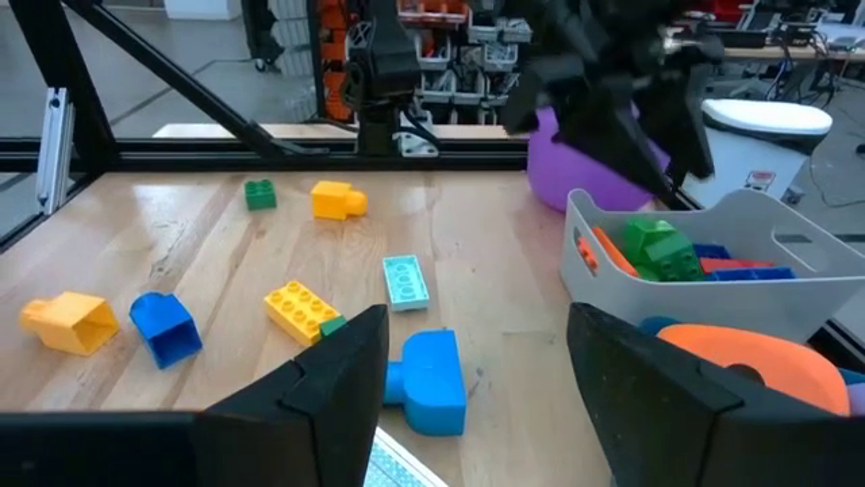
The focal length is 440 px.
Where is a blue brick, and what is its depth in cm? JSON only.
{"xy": [160, 317], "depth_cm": 31.4}
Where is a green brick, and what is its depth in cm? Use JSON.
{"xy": [260, 188], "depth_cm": 50.5}
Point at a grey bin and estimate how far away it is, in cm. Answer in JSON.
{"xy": [781, 309], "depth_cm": 30.8}
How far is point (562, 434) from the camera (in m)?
0.28
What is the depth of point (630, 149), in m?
0.27
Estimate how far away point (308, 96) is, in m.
2.57
